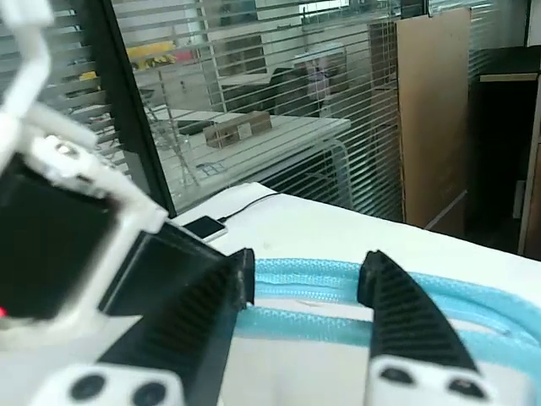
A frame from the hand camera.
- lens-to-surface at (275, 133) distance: 94.6 cm.
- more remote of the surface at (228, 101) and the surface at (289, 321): The surface at (228, 101).
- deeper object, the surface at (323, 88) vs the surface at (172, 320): The surface at (323, 88).
